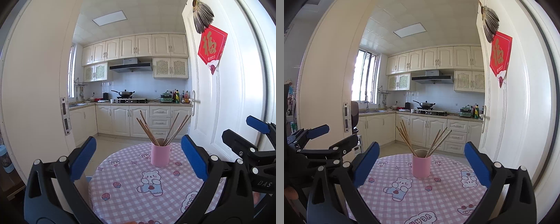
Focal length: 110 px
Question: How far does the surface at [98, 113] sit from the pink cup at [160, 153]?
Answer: Best guess: 7.0 feet.

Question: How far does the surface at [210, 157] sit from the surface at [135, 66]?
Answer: Best guess: 7.2 feet.

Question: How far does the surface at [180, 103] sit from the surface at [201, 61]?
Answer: Best guess: 4.3 feet.

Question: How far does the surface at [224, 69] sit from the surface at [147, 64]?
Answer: Best guess: 5.6 feet.

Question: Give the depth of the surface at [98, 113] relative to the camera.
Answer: 7.5 feet, roughly.

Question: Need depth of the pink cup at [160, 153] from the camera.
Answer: Close to 1.3 feet.

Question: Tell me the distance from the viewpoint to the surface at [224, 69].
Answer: Around 1.5 feet.

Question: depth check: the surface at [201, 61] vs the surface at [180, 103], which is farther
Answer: Looks like the surface at [180, 103].

